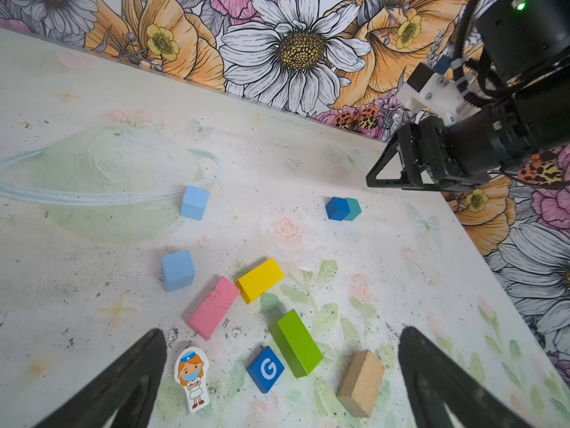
The green brick at (296,343): how wide in inches? Tell me briefly.
Answer:
Around 1.6 inches across.
Compute the depth of the tan brick at (361,384) in camera coordinates. In inches, please. Tell me briefly.
Answer:
11.0 inches from the camera.
Is the pink brick at (214,307) nearer to the camera than the yellow brick at (259,279), or the other way round? Tell me briefly.
Answer:
The pink brick is closest.
distance from camera to the green brick at (296,343) in inches? Tell me briefly.
Answer:
Depth: 10.9 inches.
How far would I have to move to get from the pink brick at (214,307) to the green brick at (296,343) in a straight line in inches? Tell me briefly.
Answer:
Close to 4.0 inches.
